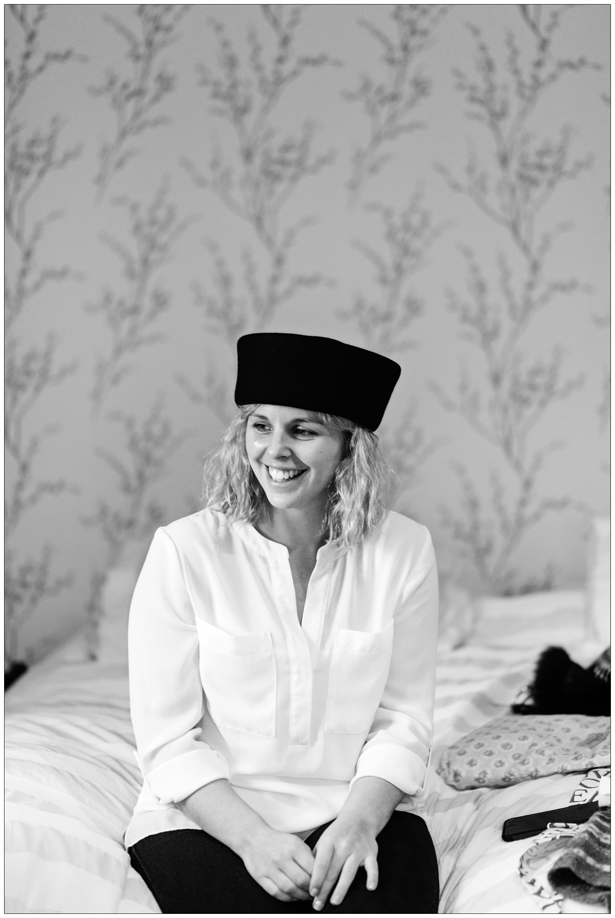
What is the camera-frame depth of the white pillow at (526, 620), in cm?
282.6
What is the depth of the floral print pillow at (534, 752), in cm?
167.2
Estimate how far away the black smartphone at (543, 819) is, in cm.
140.3
